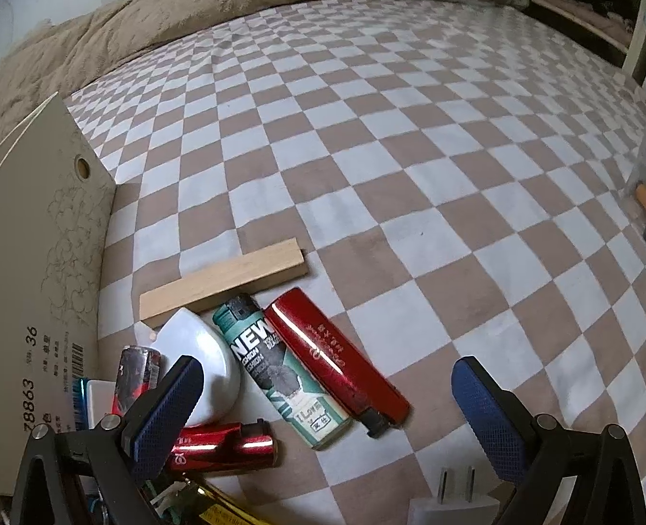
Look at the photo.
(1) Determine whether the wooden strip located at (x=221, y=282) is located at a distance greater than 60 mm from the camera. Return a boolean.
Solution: true
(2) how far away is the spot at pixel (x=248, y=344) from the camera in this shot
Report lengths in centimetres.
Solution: Roughly 12.9 cm.
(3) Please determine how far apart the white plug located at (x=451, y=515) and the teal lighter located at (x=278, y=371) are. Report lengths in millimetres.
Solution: Close to 96 mm.
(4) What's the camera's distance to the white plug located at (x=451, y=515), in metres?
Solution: Roughly 0.072 m.
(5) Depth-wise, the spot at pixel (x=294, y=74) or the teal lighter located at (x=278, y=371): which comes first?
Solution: The teal lighter located at (x=278, y=371) is the nearer one.
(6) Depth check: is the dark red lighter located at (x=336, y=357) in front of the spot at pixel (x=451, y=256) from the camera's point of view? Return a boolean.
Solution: true
